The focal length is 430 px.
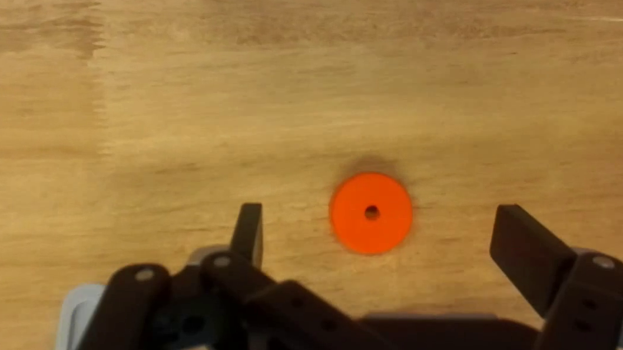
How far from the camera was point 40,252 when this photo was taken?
196 millimetres

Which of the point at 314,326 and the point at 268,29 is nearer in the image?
the point at 314,326

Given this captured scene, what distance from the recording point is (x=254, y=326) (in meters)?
0.094

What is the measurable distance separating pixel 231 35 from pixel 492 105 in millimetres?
126

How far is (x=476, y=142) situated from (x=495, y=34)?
51 mm

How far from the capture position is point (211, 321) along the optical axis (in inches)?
4.51

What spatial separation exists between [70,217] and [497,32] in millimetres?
216

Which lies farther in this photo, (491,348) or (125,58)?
(125,58)

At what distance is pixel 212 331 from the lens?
115mm

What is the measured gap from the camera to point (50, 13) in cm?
18.8

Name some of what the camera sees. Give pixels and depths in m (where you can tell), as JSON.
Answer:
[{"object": "orange ring", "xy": [350, 215]}, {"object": "wooden table", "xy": [182, 109], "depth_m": 0.196}]

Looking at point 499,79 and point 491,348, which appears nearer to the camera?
point 491,348

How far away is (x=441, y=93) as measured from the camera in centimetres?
20.4

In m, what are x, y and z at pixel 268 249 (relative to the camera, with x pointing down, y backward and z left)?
(0.035, -0.204, 0.021)

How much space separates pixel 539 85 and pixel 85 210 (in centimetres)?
22.0

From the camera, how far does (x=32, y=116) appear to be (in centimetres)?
19.1

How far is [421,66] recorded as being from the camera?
203 millimetres

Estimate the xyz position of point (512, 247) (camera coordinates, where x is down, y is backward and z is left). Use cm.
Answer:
(2.5, -15.0, -6.8)
